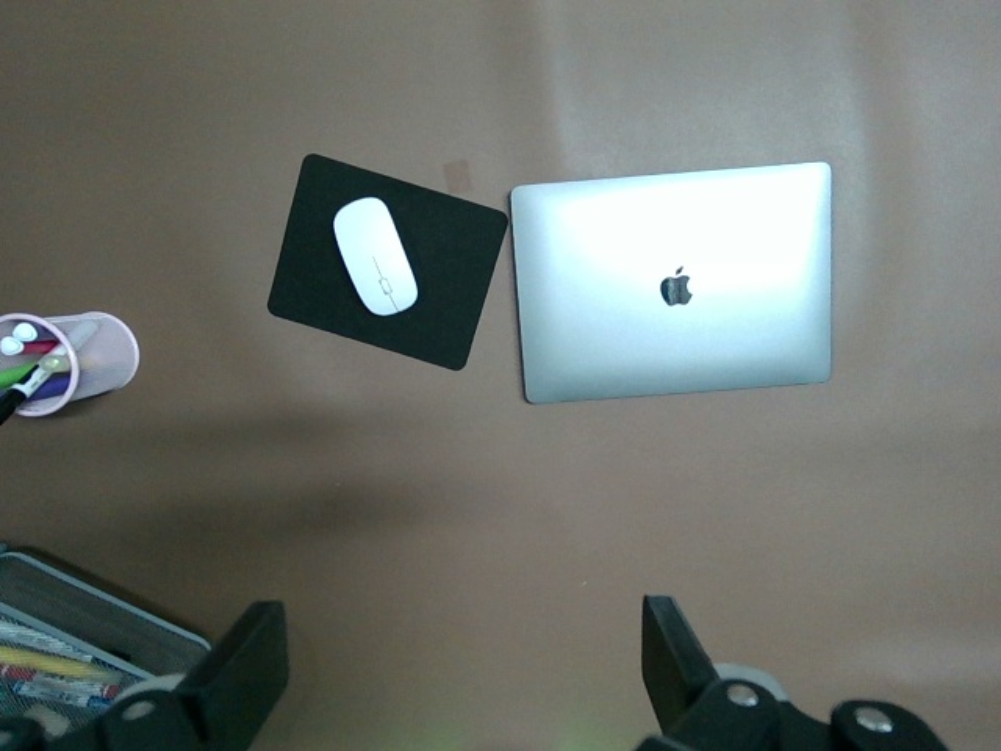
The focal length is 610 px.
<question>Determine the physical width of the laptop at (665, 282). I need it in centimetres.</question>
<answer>roughly 20.8 centimetres</answer>
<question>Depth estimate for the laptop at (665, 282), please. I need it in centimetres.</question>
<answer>roughly 58.6 centimetres</answer>
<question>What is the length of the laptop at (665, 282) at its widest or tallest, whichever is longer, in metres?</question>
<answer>roughly 0.301 metres</answer>
